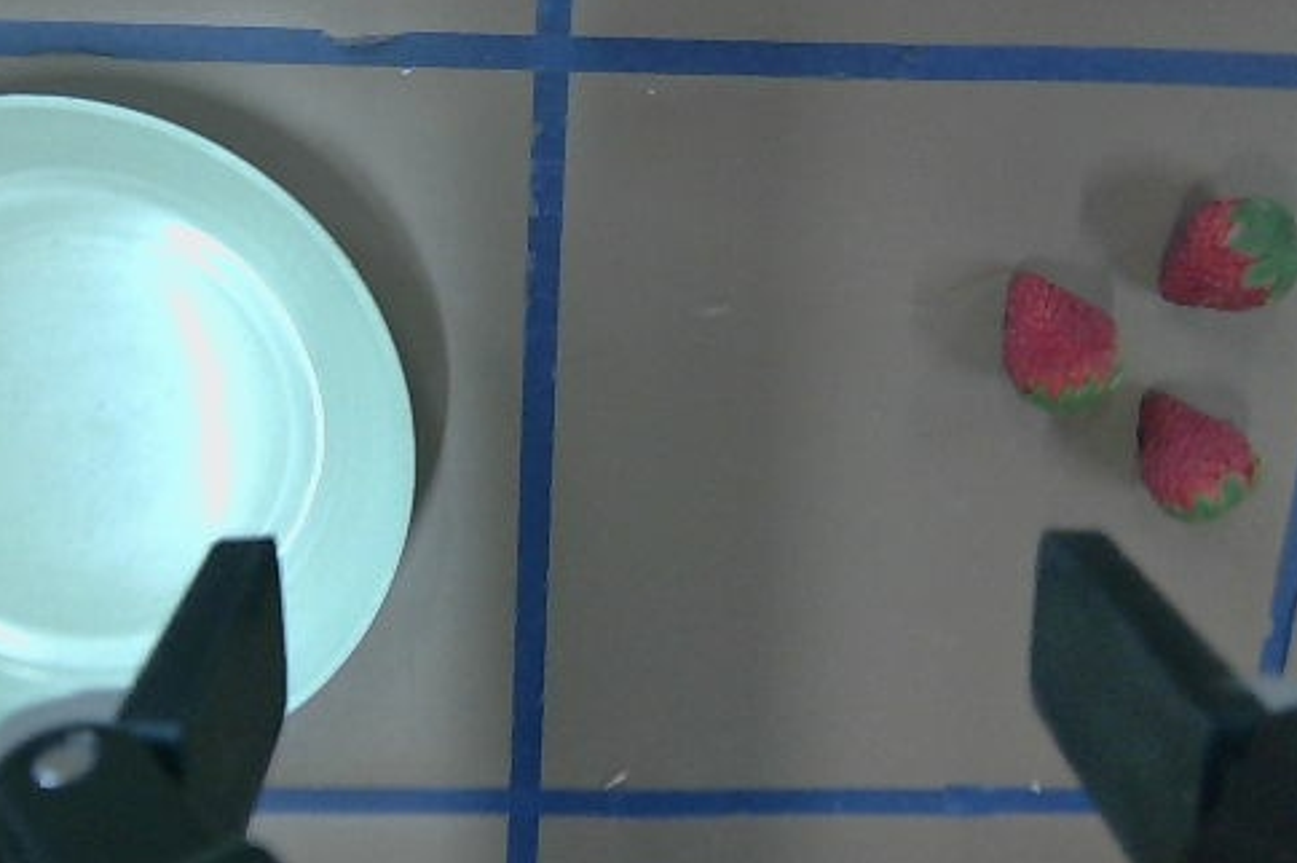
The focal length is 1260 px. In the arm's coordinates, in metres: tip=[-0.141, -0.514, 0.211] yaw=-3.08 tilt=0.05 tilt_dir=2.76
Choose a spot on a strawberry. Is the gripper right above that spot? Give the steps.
Strawberry: at (1236, 253)
Spot straight below the gripper: (591, 236)
Gap right in the picture ≈ 0.173 m
Gap up in the picture ≈ -0.003 m
Picture right, in the arm's axes = (cos(yaw), sin(yaw)) = (cos(-3.08), sin(-3.08)) = (-0.998, -0.062)
Picture up, in the arm's axes = (-sin(yaw), cos(yaw)) = (0.062, -0.998)
Move = gap right × picture right + gap up × picture up = 0.173 × (-0.998, -0.062) + (-0.003) × (0.062, -0.998) = (-0.173, -0.008) m
Target = tip + move = (-0.141, -0.514) + (-0.173, -0.008) = (-0.314, -0.522) m
Distance to move = √((-0.173)² + (-0.008)²) = 0.173 m
Lined up (within 0.02 m)? 0.173 ≥ 0.02, so no
